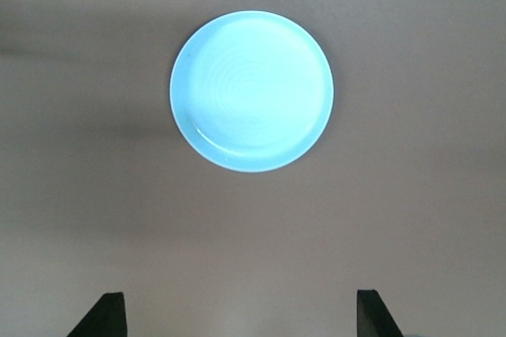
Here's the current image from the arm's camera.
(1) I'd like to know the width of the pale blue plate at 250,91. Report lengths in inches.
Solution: 7.4 inches
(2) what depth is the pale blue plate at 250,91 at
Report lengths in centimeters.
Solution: 45.8 centimeters
